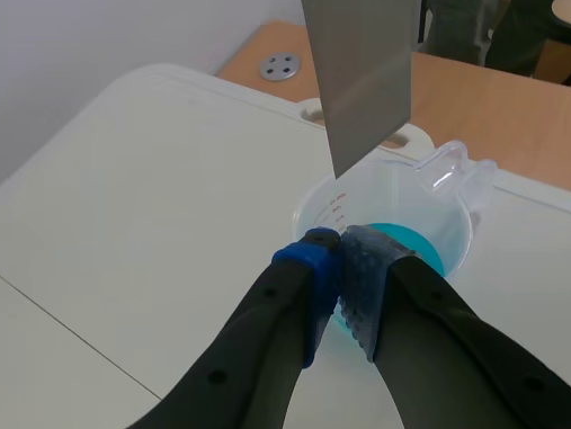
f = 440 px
[request] I want the one farther from the camera, the point at <446, 297> or the point at <470, 161>.
[reply] The point at <470, 161>.
[request] How much distance separates the camera from the point at <536, 195>?
[reply] Around 32.4 centimetres.
[request] distance camera the point at <515, 85>
[reply] Around 67.8 centimetres.
[request] Which would the camera see as farther away: the point at <145, 185> or the point at <350, 385>?
[reply] The point at <145, 185>.
[request] What's the spatial distance between the point at <515, 85> and the point at <451, 154>?
[reply] Around 51.3 centimetres.
[request] camera to the point at <451, 154> distance pls
[reply] Around 26.5 centimetres.
